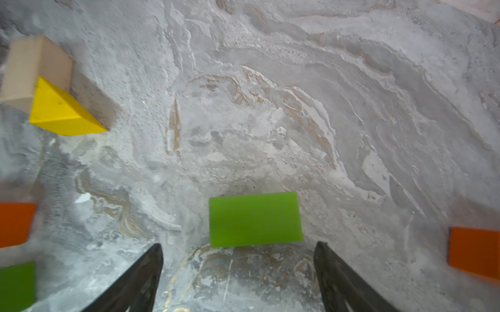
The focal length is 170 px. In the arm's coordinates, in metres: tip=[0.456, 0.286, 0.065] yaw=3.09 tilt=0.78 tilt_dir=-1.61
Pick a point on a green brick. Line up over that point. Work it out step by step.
Green brick: at (255, 218)
Going straight down, the gripper lands at: (241, 247)
Offset right in the image ≈ 0.009 m
Offset up in the image ≈ 0.016 m
Image right, in the arm's axes = (cos(yaw), sin(yaw)) = (cos(3.09), sin(3.09)) = (-0.999, 0.052)
Image up, in the arm's axes = (-sin(yaw), cos(yaw)) = (-0.052, -0.999)
Move = offset right × image right + offset up × image up = 0.009 × (-0.999, 0.052) + 0.016 × (-0.052, -0.999) = (-0.010, -0.016) m
New position = tip + move = (0.456, 0.286) + (-0.010, -0.016) = (0.446, 0.270) m
Length of the move = √((-0.010)² + (-0.016)²) = 0.019 m
Lined up before the move (within 0.02 m)? 0.019 < 0.02, so yes
